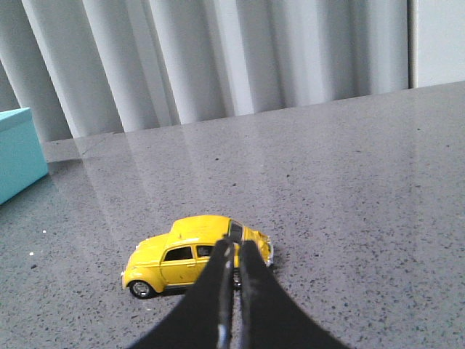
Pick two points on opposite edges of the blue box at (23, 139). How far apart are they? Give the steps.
Real size ≈ 11.2 cm
Endpoints: (23, 108), (23, 188)
Size in the image = 188 − 108 = 80 px
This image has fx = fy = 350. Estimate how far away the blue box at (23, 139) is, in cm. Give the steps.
Distance = focal length × real size ÷ size in the image = 350 × 11.2 ÷ 80 = 49.0 cm
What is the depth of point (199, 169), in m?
0.457
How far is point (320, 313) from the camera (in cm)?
21.0
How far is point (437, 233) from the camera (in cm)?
25.4
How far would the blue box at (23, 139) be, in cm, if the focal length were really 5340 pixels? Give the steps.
Distance = focal length × real size ÷ size in the image = 5340 × 11.2 ÷ 80 = 747.6 cm
